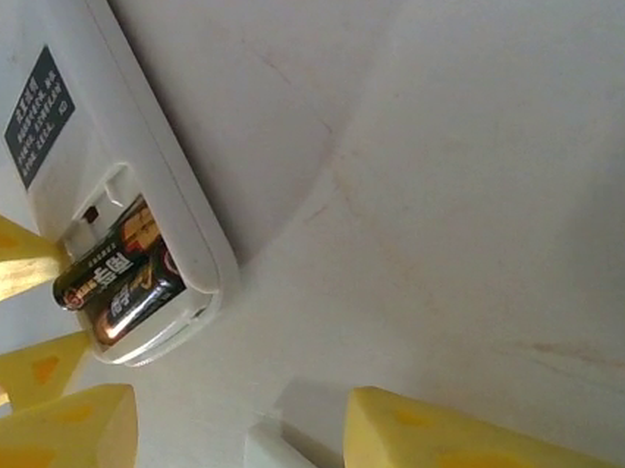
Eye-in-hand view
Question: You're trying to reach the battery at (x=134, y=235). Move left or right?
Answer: left

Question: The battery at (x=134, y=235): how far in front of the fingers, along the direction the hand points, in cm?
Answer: around 3.5 centimeters

